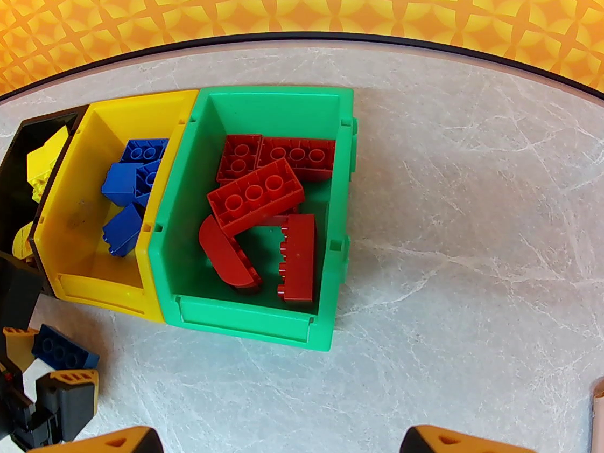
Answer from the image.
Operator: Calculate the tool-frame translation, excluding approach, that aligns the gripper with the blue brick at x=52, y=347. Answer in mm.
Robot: Go 198 mm left and 111 mm down.
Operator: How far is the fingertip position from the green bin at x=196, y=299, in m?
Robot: About 0.161 m straight-line.
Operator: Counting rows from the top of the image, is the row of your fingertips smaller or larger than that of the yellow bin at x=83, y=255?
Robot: The row number is larger for the fingertips.
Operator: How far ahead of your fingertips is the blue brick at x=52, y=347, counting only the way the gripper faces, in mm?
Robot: It's 145 mm.
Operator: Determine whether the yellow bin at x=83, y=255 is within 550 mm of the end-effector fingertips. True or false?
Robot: true
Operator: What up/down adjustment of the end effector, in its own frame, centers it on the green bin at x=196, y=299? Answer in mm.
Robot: Go 52 mm down.
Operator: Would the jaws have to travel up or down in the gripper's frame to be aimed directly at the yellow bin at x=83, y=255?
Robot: Shift down.
